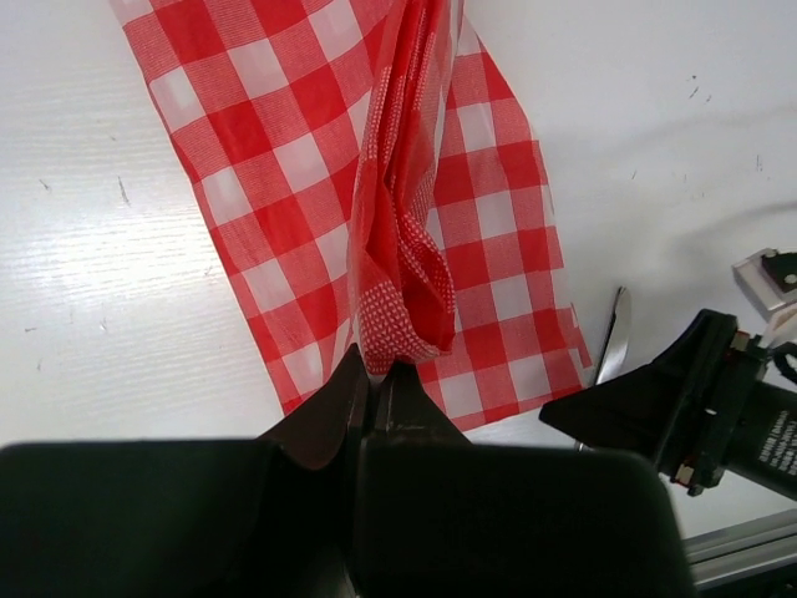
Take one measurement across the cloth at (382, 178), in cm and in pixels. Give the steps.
Physical size ≈ 23.6 cm
Edges: (217, 249), (524, 118)
Size in the image = √((524 - 217)² + (249 - 118)²) = 334 px
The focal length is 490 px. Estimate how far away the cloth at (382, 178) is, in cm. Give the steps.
Distance from the camera = focal length × physical size / size in the image = 490 × 23.6 / 334 = 34.6 cm
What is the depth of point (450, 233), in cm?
35.6
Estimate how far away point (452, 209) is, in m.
0.353
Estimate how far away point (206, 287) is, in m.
0.334
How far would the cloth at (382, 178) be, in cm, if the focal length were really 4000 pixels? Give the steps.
Distance from the camera = focal length × physical size / size in the image = 4000 × 23.6 / 334 = 282.6 cm
